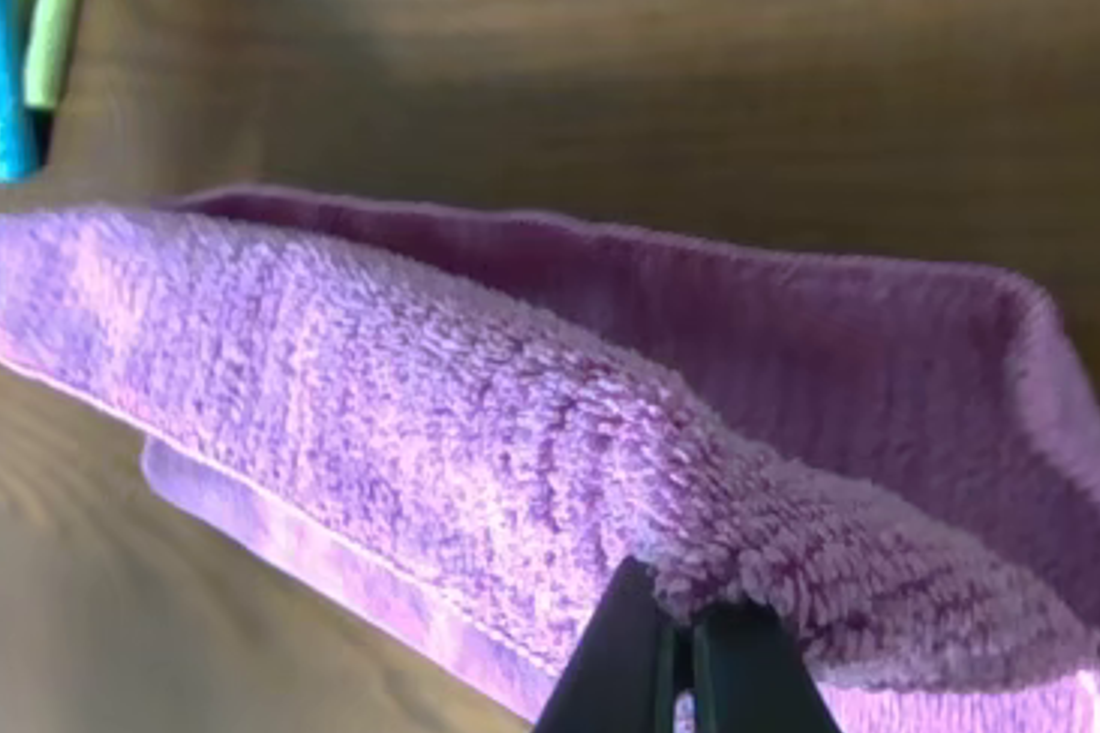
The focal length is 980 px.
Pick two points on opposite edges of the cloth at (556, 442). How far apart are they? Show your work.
Physical size ≈ 11.7 cm
Edges: (524, 714), (583, 227)
Apparent size = √((583 − 524)² + (714 − 227)²) = 491 px
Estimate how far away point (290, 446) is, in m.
0.17
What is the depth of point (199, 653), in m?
0.34
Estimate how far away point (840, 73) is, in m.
0.20
